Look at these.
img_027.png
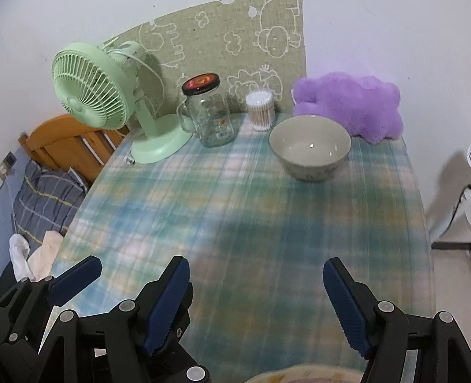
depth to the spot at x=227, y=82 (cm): 48.4
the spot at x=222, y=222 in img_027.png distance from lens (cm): 35.2
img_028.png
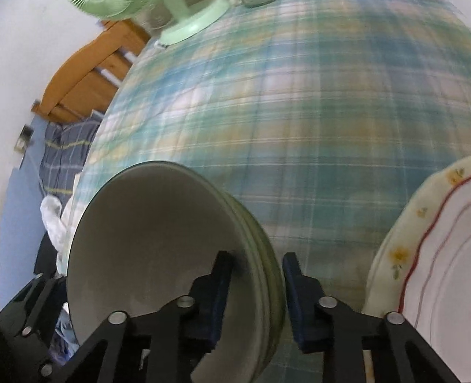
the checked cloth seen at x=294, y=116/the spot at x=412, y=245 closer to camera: spot at x=412, y=245
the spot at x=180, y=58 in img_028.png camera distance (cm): 34.3
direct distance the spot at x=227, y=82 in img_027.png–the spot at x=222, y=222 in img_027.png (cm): 33.0
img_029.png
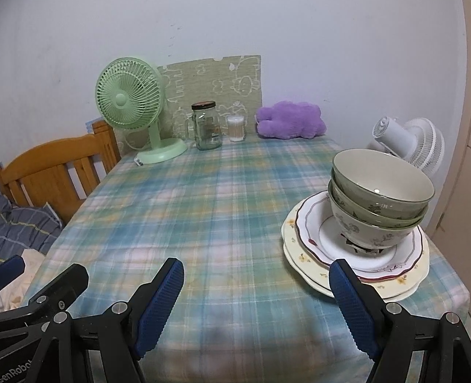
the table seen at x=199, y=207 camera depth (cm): 42.5
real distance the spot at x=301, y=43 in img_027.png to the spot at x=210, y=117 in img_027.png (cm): 23.7
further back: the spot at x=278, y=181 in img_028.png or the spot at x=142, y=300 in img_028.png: spot at x=278, y=181 in img_028.png
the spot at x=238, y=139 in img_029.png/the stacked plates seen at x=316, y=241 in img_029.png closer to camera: stacked plates seen at x=316, y=241 in img_029.png
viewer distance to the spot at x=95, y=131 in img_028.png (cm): 86.1
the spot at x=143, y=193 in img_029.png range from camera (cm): 49.4
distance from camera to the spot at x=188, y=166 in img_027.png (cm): 45.2
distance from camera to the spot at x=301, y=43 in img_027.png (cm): 36.6
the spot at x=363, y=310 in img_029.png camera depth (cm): 6.6
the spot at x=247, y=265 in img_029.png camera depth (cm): 29.6
